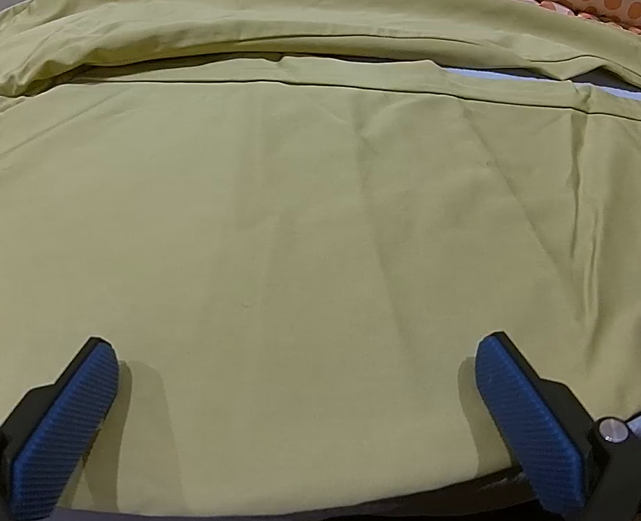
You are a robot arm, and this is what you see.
Question: Which is farther from the spot the photo was taken from, pixel (558, 127) or pixel (383, 390)?
Answer: pixel (558, 127)

Question: In this image, which is closer: pixel (405, 214) or pixel (323, 296)?
Answer: pixel (323, 296)

Question: What's the distance from my viewpoint to pixel (318, 390), in centimetres?
Answer: 11.0 centimetres

